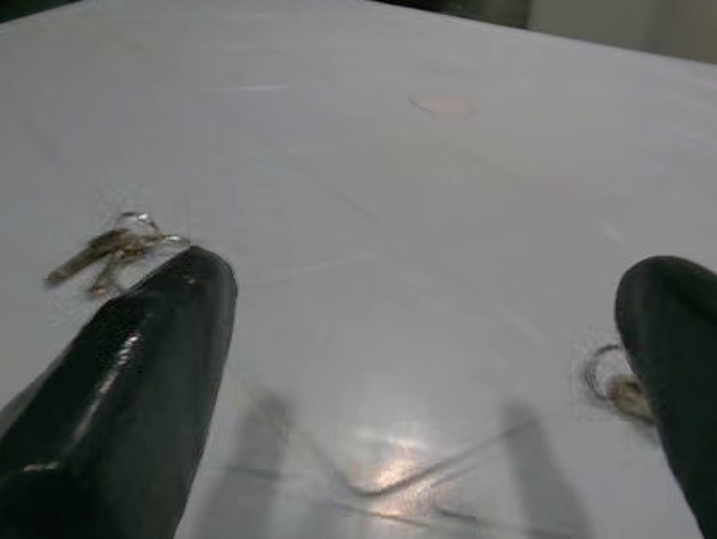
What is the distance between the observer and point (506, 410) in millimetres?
200

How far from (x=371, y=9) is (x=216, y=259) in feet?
2.44

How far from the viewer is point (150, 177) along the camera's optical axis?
307mm

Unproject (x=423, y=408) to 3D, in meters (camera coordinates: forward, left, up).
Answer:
(0.197, -0.021, -0.045)

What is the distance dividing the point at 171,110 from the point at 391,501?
0.30 metres

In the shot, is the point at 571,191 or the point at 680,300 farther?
the point at 571,191

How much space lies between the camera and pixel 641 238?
312mm

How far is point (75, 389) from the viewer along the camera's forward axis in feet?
0.20

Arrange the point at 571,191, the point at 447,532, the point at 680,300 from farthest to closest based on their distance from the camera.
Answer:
the point at 571,191 > the point at 447,532 > the point at 680,300

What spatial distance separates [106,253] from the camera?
0.810ft

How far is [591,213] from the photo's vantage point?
1.088ft

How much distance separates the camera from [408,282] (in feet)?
0.84

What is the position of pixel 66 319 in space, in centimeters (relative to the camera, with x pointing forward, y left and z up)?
(21.5, 10.2, -1.7)

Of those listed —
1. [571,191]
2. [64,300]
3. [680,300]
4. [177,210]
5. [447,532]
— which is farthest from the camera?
[571,191]

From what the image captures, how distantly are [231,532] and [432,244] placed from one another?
16.3cm

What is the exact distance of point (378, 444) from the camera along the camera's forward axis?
18.4cm

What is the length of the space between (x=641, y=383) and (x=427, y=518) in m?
0.09

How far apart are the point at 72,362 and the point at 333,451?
12.5 centimetres

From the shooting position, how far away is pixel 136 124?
0.36 m

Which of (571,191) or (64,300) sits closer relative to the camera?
(64,300)

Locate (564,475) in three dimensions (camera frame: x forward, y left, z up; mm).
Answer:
(181, -62, -62)

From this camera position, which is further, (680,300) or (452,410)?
(452,410)

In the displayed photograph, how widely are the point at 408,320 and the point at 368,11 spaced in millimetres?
627
